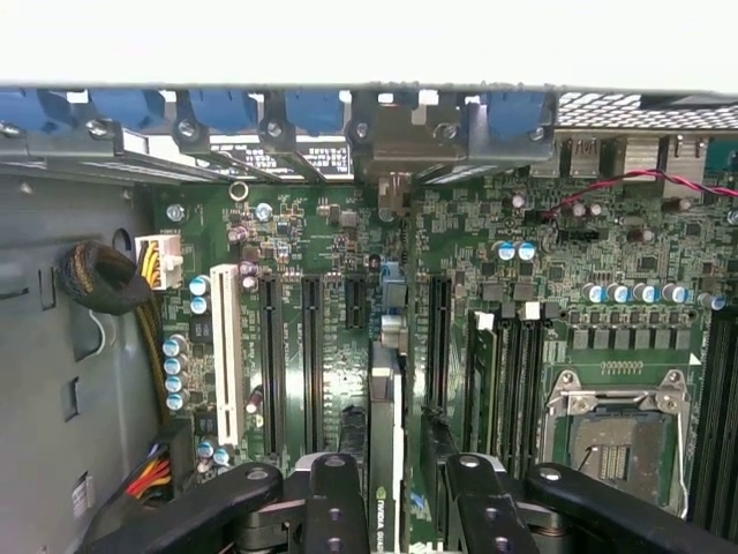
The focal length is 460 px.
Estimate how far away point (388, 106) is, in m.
0.105
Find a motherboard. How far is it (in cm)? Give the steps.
Pixel: (549, 329)
Opposite edges: (167, 373), (703, 353)
Span in pixels = sqrt((703 - 167)**2 + (373 - 353)**2) = 536 px
Physical span ~ 26.9 cm
Distance from the camera = focal length * physical span / span in pixels = 460 * 26.9 / 536 = 23.1 cm
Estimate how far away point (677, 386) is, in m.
0.232
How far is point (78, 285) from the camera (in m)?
0.154
